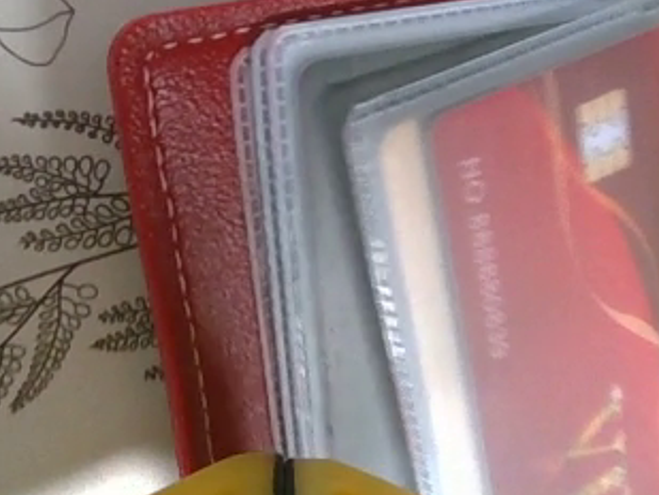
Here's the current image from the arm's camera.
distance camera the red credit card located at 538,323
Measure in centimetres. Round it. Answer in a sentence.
The red credit card located at 538,323 lies at roughly 11 cm from the camera.

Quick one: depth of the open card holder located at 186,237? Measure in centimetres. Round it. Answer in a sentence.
The camera is separated from the open card holder located at 186,237 by 10 cm.

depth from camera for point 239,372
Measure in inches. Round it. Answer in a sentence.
The camera is separated from point 239,372 by 4 in.

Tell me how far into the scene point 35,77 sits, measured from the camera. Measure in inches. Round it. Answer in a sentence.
The estimated depth of point 35,77 from the camera is 3 in.

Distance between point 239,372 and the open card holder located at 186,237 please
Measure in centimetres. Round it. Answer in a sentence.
The actual distance between point 239,372 and the open card holder located at 186,237 is close to 2 cm.

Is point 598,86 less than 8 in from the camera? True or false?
true

